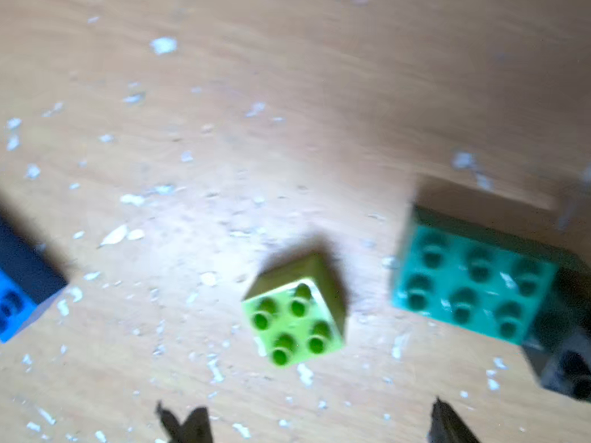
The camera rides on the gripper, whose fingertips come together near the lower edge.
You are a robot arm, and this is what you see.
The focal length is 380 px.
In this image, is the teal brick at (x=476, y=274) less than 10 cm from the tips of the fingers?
Yep.
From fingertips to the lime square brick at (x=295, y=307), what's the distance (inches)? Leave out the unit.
2.0
